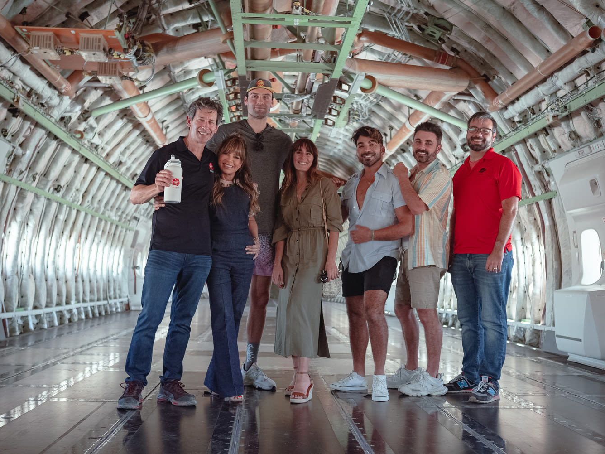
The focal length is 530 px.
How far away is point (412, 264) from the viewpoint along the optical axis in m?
4.00

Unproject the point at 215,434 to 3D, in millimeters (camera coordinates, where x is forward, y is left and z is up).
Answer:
(2807, 459, -1096)

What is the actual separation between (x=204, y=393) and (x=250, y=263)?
100 cm

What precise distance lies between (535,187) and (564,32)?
2.54 metres

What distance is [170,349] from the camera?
3.54 meters

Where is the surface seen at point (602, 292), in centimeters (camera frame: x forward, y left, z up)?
(571, -323, -71)

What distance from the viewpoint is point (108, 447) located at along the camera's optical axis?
252cm

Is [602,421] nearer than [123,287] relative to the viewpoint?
Yes

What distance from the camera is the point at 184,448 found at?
8.33 feet

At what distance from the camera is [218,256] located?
3650 millimetres

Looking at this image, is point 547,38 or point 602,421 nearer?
point 602,421

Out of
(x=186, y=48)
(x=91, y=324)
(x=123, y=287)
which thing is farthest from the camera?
(x=123, y=287)

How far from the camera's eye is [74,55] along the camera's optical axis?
6398 mm

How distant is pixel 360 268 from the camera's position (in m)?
3.96

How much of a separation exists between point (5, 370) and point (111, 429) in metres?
2.54

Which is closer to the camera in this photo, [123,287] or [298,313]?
[298,313]

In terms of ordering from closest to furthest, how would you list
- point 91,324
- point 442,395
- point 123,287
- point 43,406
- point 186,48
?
point 43,406 < point 442,395 < point 186,48 < point 91,324 < point 123,287

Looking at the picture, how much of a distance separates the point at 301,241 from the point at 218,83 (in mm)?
4829

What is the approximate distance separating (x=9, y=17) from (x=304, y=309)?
15.4ft

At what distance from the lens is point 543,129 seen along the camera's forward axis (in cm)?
705

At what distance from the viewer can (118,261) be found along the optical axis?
46.7 ft

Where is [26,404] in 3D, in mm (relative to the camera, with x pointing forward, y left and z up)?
(3453, 1800, -1154)

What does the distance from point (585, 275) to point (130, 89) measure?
6757 mm
